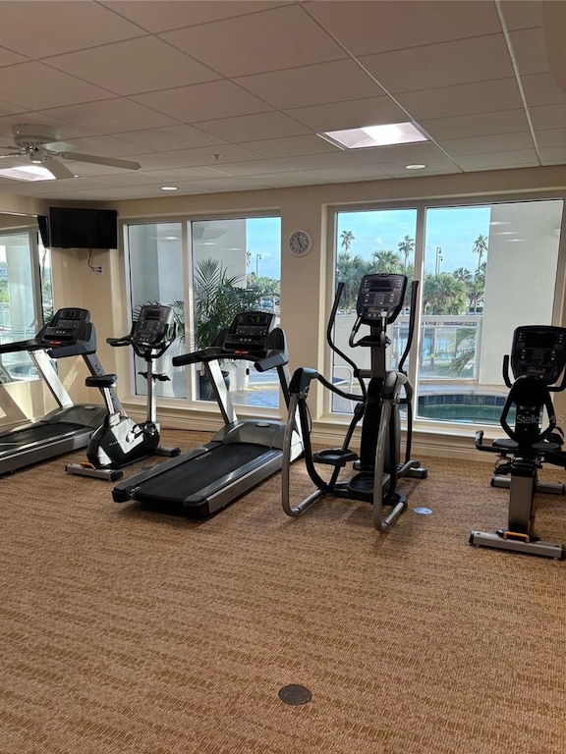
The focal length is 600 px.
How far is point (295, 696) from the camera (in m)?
2.52
